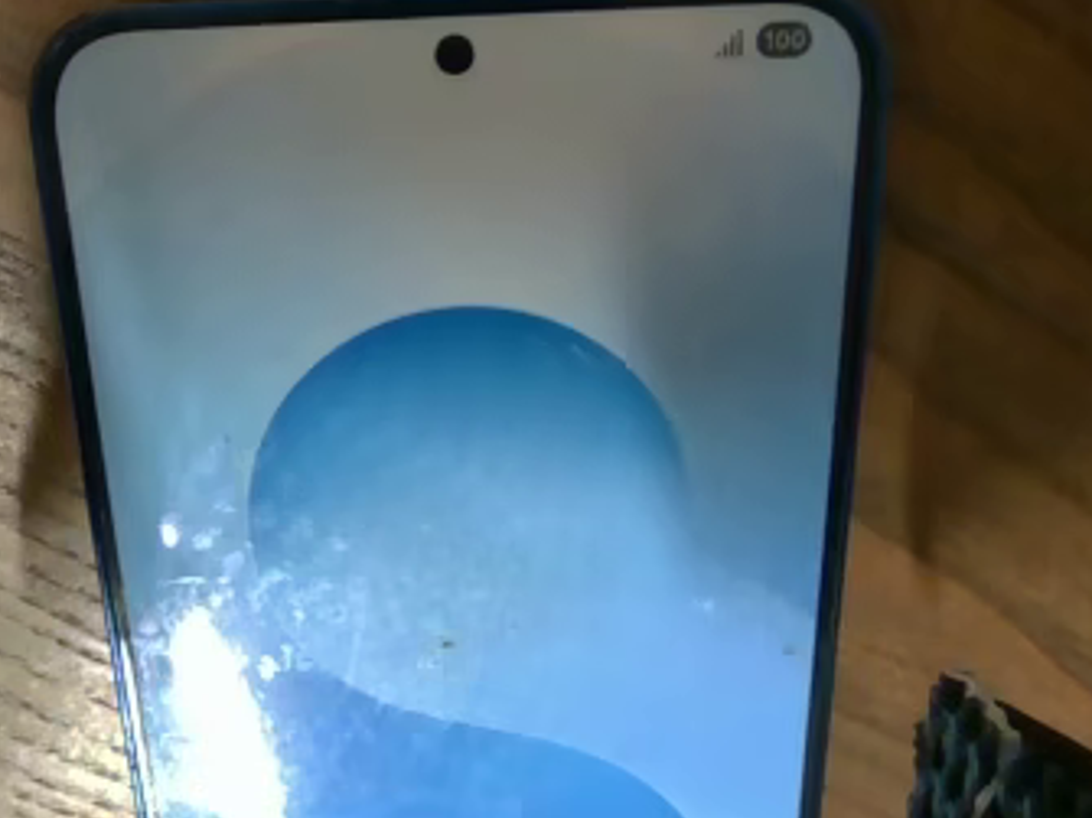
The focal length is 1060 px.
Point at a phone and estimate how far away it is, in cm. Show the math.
Position in the image: (464, 223)
Endpoints: (86, 474), (849, 474)
Apparent size = 849 − 86 = 763 px
Physical size ≈ 7.7 cm
Distance = focal length × physical size / apparent size = 1060 × 7.7 / 763 = 10.7 cm
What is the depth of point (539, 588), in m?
0.110
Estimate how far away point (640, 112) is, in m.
0.097
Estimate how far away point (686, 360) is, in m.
0.103
